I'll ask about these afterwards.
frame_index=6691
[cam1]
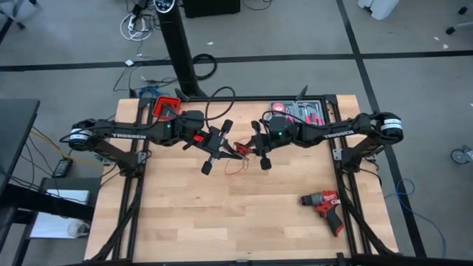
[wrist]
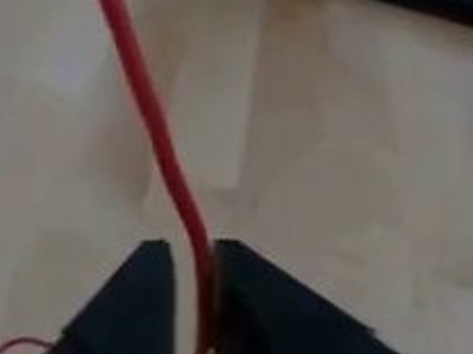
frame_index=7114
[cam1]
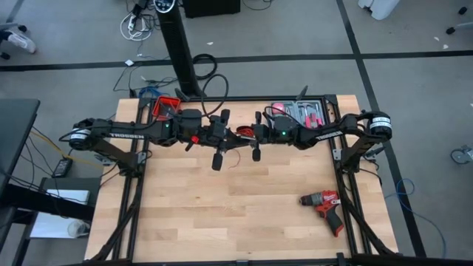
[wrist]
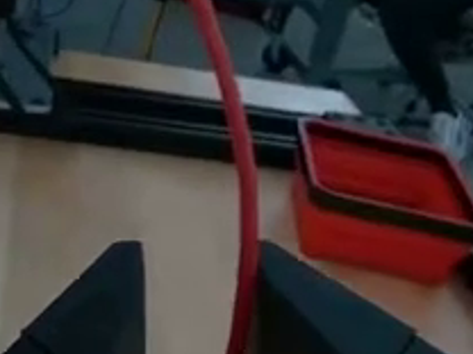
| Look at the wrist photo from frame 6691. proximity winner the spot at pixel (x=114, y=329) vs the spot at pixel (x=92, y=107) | The spot at pixel (x=114, y=329) |
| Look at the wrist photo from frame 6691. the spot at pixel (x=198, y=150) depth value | 38 cm |
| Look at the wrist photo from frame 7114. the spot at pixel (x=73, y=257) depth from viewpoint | 41 cm |
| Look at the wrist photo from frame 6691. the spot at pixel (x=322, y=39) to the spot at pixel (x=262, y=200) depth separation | 11 cm |
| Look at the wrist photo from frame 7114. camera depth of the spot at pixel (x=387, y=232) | 47 cm |
